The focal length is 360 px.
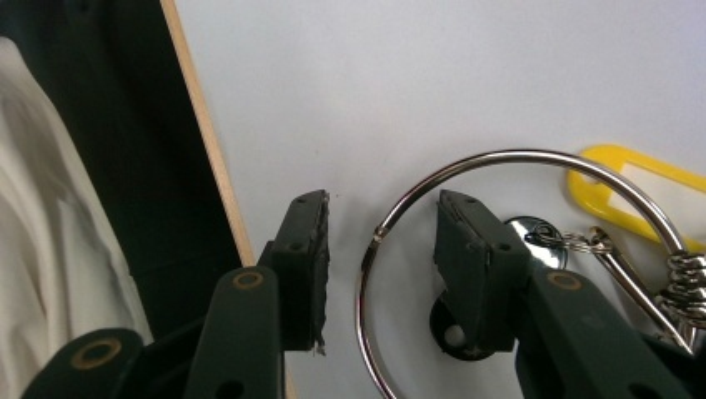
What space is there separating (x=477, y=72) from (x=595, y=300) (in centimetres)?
7.8

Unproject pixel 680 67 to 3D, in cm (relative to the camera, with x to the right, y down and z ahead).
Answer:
(9.6, -3.9, 10.6)

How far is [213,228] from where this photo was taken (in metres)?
0.206

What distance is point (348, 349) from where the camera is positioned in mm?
115

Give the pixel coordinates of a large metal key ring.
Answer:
(502, 153)

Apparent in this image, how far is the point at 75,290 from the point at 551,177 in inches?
9.20

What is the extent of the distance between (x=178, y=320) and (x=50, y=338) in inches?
2.34

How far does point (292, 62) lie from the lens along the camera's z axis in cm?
12.2

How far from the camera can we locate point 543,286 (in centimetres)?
6.5

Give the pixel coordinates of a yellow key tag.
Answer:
(596,193)

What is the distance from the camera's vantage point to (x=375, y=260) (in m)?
0.115

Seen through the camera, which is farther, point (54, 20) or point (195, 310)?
point (54, 20)

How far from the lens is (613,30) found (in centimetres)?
10.9

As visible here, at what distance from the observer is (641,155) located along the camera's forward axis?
0.103 m

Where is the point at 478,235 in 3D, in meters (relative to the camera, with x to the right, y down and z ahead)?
(0.026, 0.007, 0.074)

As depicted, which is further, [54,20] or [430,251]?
[54,20]

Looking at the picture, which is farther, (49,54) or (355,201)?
(49,54)

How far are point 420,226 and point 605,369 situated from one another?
68 millimetres

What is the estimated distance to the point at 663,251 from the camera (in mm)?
100
